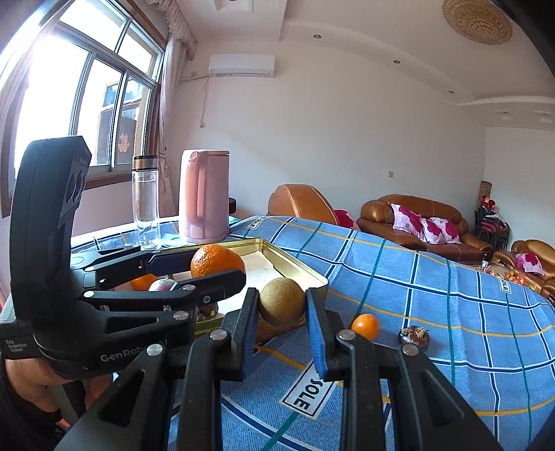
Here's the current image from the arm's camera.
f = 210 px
**Tell me how far into the scene the blue checked cloth at column 451, row 312 sits, measured from the camera. Report lengths in centimeters. A rough figure will do. Digits only.**
25

**Does the dark dried fruit at column 413, row 335 appear deeper in the image than the tan round fruit at column 282, row 301? Reply YES or NO.**
YES.

**Which sits in front relative to the camera, the surface at column 444, row 144 or the surface at column 138, row 130?**
surface at column 138, row 130

**Please determine whether the surface at column 325, row 156 is closer to the camera than the surface at column 127, row 331. Reply YES or NO.**
NO.

**How far away does the surface at column 125, row 139 sit from the point where this was shot? Report lengths in centimeters. A rough figure will do. Digits only.**
153

**Need the camera-distance difference: the surface at column 272, row 183 minus the surface at column 126, row 321. Report lengths in centimeters. A rough figure will do. Digits only.**
245

